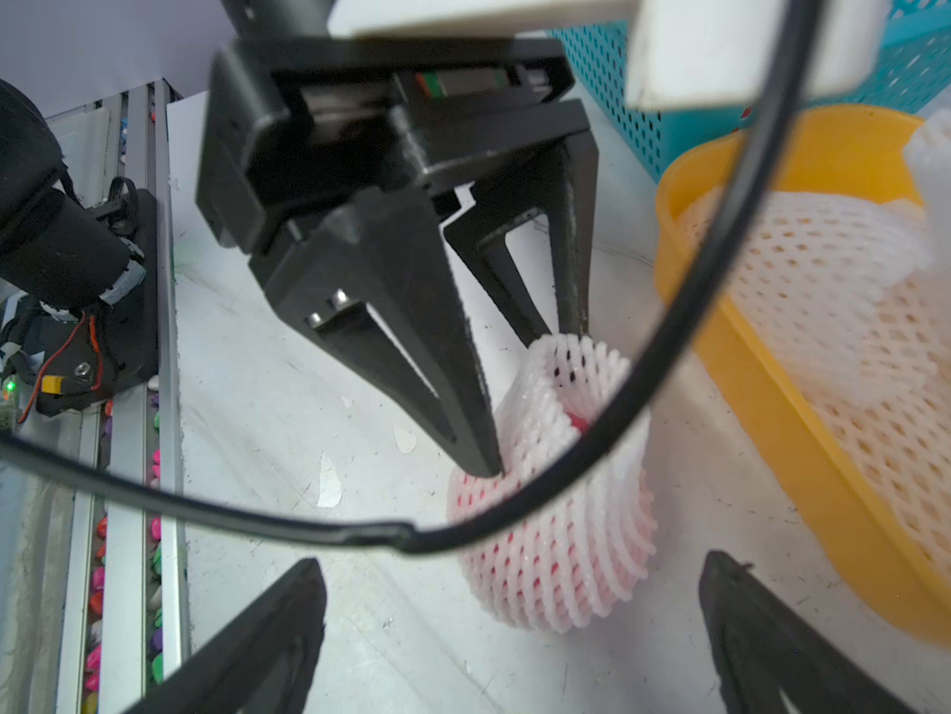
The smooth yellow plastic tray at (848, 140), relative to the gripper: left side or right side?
right
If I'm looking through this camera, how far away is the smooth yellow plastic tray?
roughly 9.3 inches
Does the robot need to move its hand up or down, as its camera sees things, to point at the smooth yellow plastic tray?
up
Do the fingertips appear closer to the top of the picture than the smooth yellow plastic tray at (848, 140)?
no
